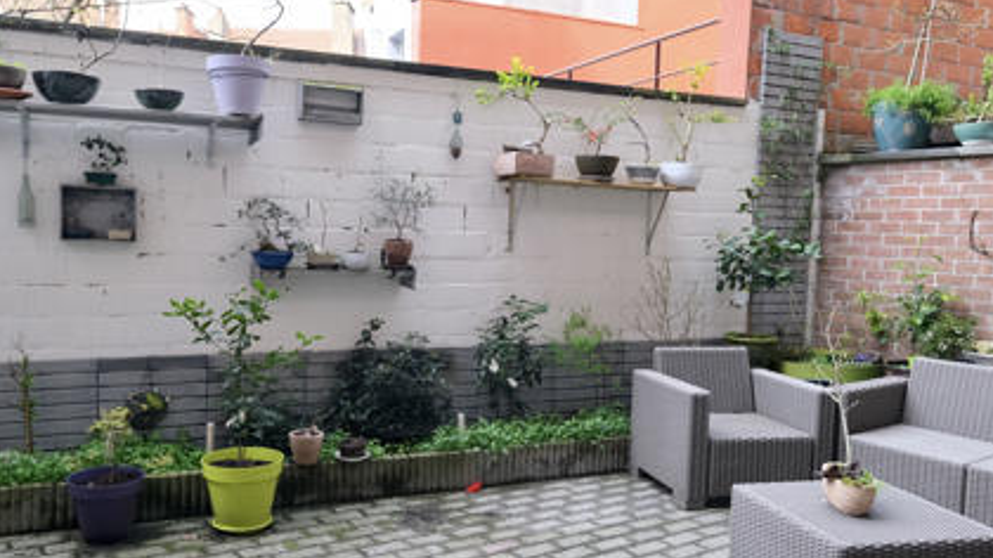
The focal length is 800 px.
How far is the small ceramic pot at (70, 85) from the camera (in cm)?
362.4
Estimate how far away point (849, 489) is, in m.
2.957
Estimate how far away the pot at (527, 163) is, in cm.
454.4
